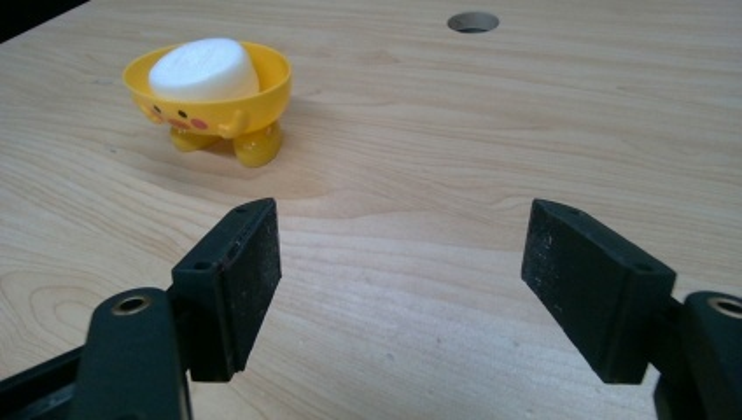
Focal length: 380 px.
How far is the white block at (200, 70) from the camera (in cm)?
23.3
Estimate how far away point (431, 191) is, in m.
0.23
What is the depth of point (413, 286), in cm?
18.9
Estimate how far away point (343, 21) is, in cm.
40.4
